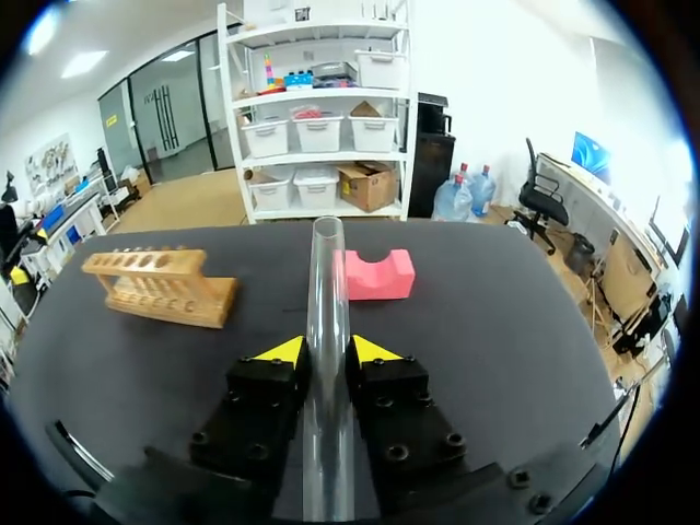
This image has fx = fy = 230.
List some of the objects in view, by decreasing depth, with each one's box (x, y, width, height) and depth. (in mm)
1. white metal shelf: [253, 197, 148, 23], 1613 mm
2. white plastic storage bin: [249, 175, 45, 36], 1546 mm
3. white plastic storage bin: [294, 166, 45, 43], 1477 mm
4. brown cardboard box: [338, 162, 60, 50], 1433 mm
5. white metal shelf: [241, 150, 165, 20], 1343 mm
6. white plastic storage bin: [242, 118, 47, 40], 1267 mm
7. white plastic storage bin: [293, 114, 50, 38], 1247 mm
8. white plastic storage bin: [349, 116, 49, 36], 1234 mm
9. white metal shelf: [233, 88, 176, 21], 1089 mm
10. white plastic storage bin: [355, 50, 53, 40], 968 mm
11. wooden test tube rack: [82, 249, 154, 79], 251 mm
12. pink plastic holder: [346, 249, 69, 52], 240 mm

